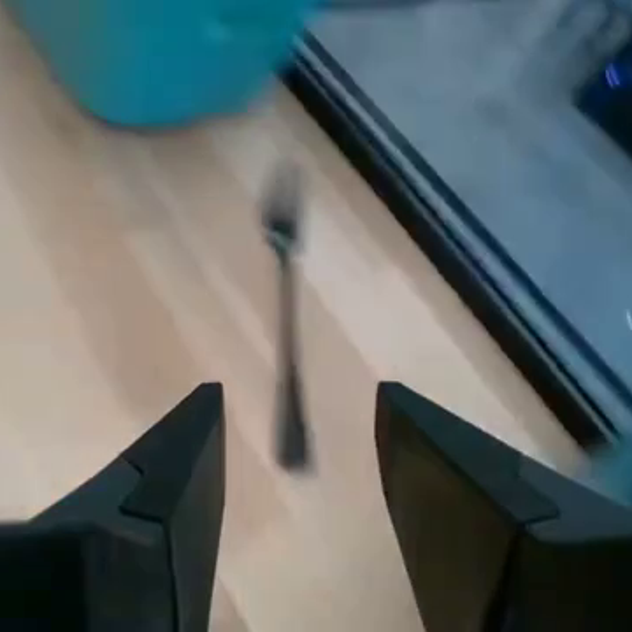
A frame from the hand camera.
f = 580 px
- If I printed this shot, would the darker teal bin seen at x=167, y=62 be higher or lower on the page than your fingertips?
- The darker teal bin seen at x=167, y=62 is higher in the shot.
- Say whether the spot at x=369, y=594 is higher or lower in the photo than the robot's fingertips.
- In the photo, the spot at x=369, y=594 appears lower than the robot's fingertips.
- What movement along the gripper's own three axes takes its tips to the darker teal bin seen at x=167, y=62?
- That's 56 millimeters to the left, 77 millimeters up and 266 millimeters forward.
